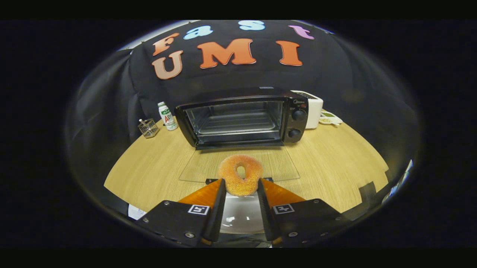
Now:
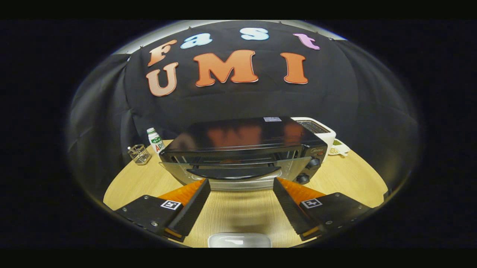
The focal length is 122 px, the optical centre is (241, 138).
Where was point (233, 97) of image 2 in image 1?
[234, 76]
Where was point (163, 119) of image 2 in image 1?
[169, 99]
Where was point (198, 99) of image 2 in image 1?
[202, 79]
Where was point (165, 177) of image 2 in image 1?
[173, 143]
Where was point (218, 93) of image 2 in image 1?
[220, 73]
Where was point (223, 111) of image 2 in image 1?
[225, 89]
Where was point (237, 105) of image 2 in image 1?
[237, 83]
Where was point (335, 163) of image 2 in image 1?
[328, 131]
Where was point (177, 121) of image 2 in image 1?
[182, 100]
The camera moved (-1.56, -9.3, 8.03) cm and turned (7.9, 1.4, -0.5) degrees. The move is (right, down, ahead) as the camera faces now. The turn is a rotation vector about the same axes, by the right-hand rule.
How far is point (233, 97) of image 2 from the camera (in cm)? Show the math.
Same point in image 1: (234, 76)
Lens distortion: too large to triangulate
Depth by eye ≈ 77.7 cm
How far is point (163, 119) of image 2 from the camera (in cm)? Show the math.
Same point in image 1: (169, 99)
Lens distortion: too large to triangulate
Depth by eye ≈ 88.1 cm
